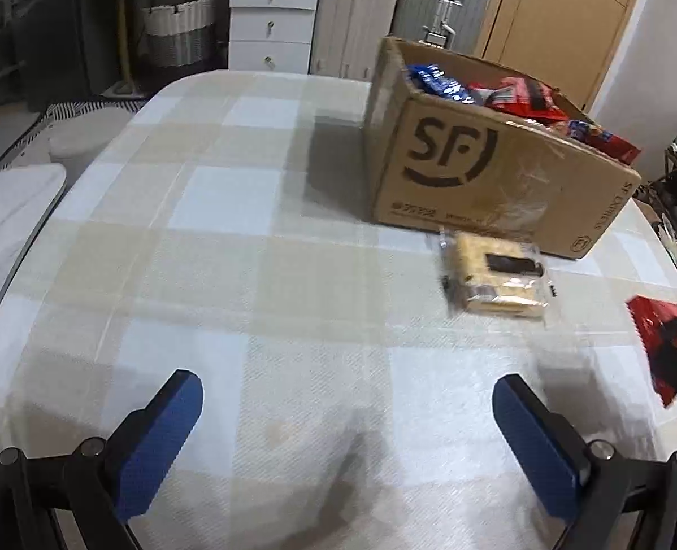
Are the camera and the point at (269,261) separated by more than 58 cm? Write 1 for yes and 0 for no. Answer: 0
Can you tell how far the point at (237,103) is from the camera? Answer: Approx. 37.9 cm
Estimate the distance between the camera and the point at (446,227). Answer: Approx. 26.3 cm
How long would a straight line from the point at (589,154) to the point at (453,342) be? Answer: Approx. 16.9 cm
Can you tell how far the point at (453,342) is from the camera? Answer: Approx. 21.5 cm
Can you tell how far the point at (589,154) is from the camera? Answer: Approx. 19.1 cm
